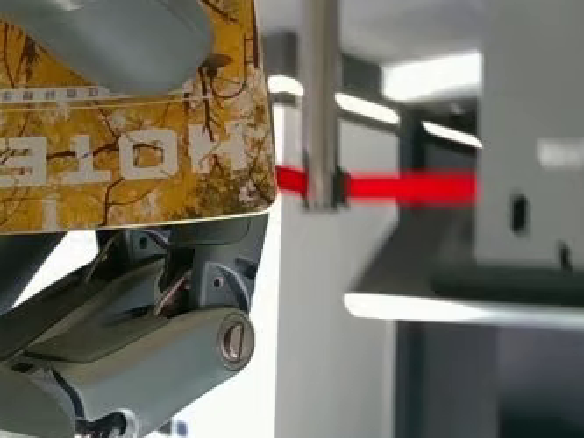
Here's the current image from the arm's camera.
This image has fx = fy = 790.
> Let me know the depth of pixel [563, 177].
91.9cm
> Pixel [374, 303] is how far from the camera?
93.5cm
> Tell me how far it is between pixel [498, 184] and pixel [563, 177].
6.9cm
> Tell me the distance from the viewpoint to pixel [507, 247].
93.3cm
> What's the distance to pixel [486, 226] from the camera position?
94.7cm
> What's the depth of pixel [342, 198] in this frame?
126.2cm
